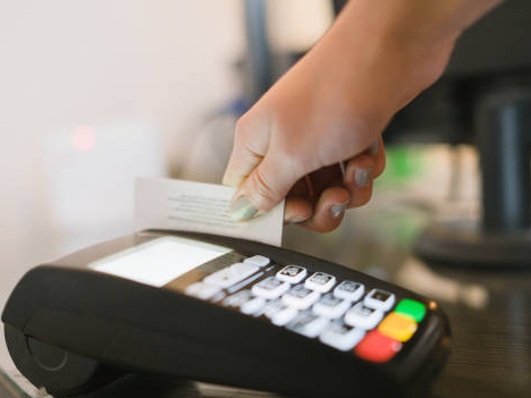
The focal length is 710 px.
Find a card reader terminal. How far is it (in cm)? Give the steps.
Location: (226, 322)
Endpoints: (8, 302), (447, 343)
Span in the image = sqrt((447 - 8)^2 + (343 - 302)^2) = 441 px
Real span ≈ 18.0 cm
Depth = focal length * real span / span in the image = 710 * 18.0 / 441 = 29.0 cm
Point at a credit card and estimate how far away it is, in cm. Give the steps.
Location: (199, 210)
Endpoints: (134, 196), (281, 228)
Span in the image = sqrt((281 - 134)^2 + (228 - 196)^2) = 150 px
Real span ≈ 7.8 cm
Depth = focal length * real span / span in the image = 710 * 7.8 / 150 = 36.9 cm
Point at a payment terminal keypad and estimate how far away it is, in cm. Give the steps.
Location: (317, 305)
Endpoints: (194, 282), (416, 330)
Span in the image = sqrt((416 - 194)^2 + (330 - 282)^2) = 227 px
Real span ≈ 9.4 cm
Depth = focal length * real span / span in the image = 710 * 9.4 / 227 = 29.4 cm
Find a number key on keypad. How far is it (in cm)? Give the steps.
Location: (342, 337)
Endpoints: (319, 337), (364, 335)
Span in the image = sqrt((364 - 319)^2 + (337 - 335)^2) = 45 px
Real span ≈ 1.8 cm
Depth = focal length * real span / span in the image = 710 * 1.8 / 45 = 28.4 cm
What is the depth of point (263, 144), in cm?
32.7
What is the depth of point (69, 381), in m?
0.309
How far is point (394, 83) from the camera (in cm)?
29.0
